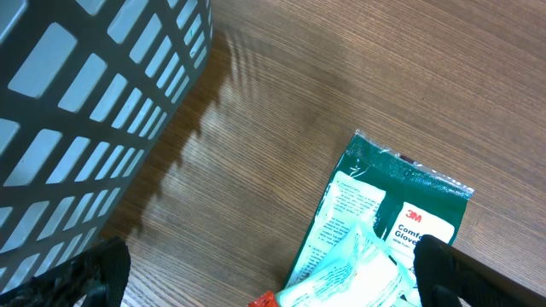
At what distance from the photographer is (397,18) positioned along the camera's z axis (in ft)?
1.00

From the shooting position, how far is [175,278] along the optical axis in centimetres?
26.6

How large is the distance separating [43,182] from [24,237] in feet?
0.12

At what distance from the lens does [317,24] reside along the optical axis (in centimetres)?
30.1

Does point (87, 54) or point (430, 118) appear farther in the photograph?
point (430, 118)

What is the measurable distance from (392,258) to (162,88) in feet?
0.75

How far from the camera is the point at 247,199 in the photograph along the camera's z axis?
0.908 ft

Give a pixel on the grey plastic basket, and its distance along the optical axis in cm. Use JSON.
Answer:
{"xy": [86, 112], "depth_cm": 12.8}

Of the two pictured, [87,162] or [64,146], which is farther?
[87,162]

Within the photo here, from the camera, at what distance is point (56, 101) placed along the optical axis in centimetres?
10.7

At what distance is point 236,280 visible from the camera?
10.55 inches

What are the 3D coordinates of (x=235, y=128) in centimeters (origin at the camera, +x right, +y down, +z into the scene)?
(-4.0, -2.6, 28.4)

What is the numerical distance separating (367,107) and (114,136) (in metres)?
0.23

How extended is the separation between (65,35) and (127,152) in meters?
0.12

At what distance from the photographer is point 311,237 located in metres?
0.27

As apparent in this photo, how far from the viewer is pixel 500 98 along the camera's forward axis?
30.0 centimetres

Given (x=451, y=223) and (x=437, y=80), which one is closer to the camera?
(x=451, y=223)

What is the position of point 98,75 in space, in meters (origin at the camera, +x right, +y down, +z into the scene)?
(-0.079, -0.035, 0.123)
